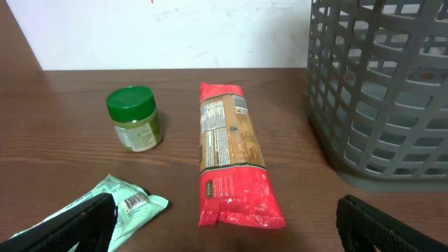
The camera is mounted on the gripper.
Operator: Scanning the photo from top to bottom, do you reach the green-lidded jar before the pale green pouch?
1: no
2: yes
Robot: 2
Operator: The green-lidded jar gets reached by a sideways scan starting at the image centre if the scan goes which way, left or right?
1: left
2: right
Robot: 1
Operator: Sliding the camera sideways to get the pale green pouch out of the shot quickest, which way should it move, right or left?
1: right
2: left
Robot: 1
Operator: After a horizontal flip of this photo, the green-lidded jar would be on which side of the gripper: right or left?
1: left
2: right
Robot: 2
